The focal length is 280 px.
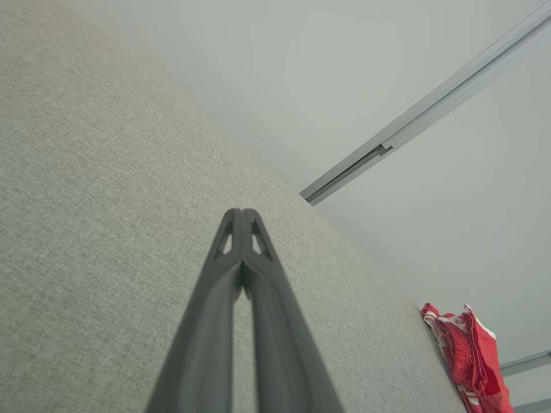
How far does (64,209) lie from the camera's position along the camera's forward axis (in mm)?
170

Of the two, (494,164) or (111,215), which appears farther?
(494,164)

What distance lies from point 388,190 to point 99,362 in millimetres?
765

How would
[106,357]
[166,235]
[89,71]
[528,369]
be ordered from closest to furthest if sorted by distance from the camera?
[106,357]
[166,235]
[89,71]
[528,369]

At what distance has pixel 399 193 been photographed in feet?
2.580

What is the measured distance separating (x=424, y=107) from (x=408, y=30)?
0.172 metres

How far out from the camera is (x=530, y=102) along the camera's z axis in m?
0.634

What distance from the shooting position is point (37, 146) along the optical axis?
0.179 metres

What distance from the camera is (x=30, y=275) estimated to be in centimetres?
13.9

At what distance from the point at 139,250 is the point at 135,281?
24 millimetres

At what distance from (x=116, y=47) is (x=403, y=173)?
2.257ft

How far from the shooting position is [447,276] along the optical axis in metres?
0.934

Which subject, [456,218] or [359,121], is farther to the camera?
[456,218]

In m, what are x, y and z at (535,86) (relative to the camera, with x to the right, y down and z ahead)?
(0.553, -0.255, 0.617)

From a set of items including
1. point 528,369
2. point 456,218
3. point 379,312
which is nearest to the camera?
point 379,312

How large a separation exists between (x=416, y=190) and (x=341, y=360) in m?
0.613

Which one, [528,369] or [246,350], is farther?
[528,369]

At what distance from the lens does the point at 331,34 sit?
58.4cm

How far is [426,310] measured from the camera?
0.569 meters

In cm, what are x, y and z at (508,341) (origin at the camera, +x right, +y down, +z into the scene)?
(84.9, 49.1, 107.8)

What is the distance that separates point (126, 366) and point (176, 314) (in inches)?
1.69

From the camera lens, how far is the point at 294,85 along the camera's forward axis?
0.646 metres

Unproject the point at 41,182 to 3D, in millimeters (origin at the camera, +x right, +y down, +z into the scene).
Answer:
(-154, -16, 168)
